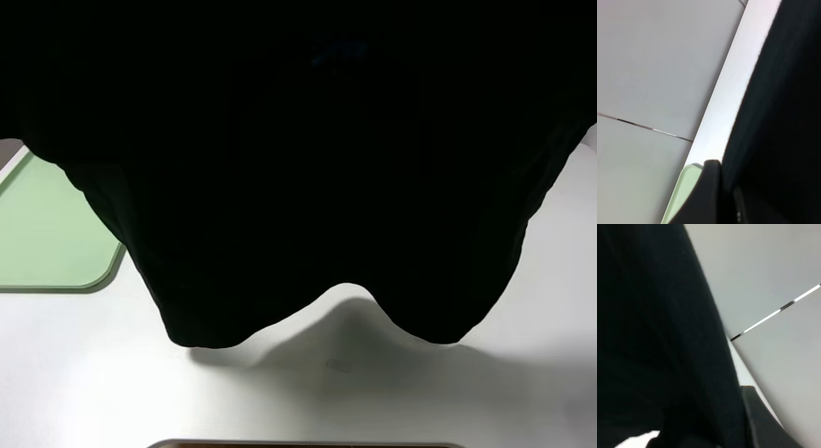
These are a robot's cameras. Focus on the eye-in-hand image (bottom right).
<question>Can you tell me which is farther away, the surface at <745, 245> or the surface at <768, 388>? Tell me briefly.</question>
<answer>That's the surface at <768, 388>.</answer>
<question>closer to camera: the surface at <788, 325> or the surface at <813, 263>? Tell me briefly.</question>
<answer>The surface at <813, 263> is nearer.</answer>
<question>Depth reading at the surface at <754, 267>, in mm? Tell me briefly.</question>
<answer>About 681 millimetres from the camera.</answer>
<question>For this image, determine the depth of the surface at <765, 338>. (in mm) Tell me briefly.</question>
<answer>Depth: 740 millimetres.</answer>
